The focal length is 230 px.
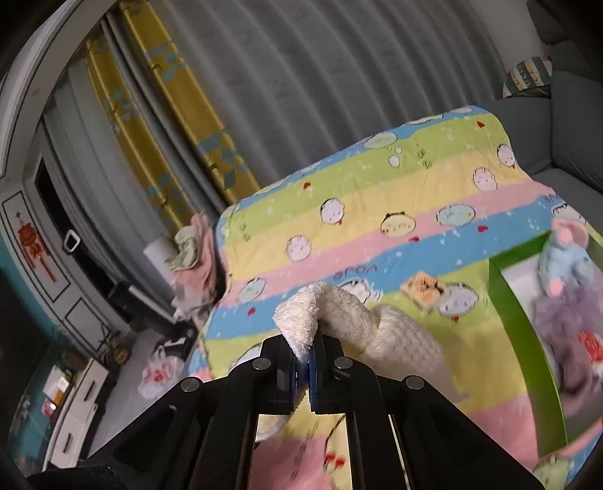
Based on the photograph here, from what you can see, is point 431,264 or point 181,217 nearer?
point 431,264

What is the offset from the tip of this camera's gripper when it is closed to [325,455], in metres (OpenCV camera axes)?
(0.031, 0.210, 0.083)

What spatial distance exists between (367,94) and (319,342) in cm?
105.2

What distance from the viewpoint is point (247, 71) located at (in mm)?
762

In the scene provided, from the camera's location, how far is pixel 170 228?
1180 mm

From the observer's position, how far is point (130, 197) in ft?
3.561

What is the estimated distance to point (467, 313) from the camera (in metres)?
0.271

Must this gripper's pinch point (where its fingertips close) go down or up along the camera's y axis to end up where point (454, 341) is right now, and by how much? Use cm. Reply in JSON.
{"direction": "down", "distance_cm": 7.9}

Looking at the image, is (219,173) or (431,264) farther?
(219,173)

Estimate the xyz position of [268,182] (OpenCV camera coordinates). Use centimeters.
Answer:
(-14.8, -35.0, 103.7)

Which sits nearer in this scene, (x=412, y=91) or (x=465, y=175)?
(x=465, y=175)

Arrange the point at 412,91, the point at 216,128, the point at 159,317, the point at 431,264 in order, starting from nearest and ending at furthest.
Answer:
the point at 431,264, the point at 412,91, the point at 216,128, the point at 159,317

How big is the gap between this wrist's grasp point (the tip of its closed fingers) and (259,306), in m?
0.465

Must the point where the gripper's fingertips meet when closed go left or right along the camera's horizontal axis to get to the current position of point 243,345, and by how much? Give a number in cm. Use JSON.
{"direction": "left", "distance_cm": 12.5}

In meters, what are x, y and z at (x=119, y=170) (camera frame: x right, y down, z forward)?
(-1.066, -0.514, 0.997)

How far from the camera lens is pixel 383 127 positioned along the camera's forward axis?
0.856 metres

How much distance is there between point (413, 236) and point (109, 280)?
6.413ft

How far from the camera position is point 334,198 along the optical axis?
0.614 m

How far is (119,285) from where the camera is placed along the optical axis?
105.1 centimetres

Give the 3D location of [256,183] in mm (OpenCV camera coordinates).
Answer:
(-212, -358, 1074)

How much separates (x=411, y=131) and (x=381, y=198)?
24.0 cm

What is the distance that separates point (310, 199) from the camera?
63.5 centimetres

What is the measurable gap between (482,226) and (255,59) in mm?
1052

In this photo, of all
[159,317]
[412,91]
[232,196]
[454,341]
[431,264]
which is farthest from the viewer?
[159,317]

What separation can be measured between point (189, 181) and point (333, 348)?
1146 millimetres

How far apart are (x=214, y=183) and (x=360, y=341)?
1115 mm

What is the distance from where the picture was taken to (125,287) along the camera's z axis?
108.4 centimetres
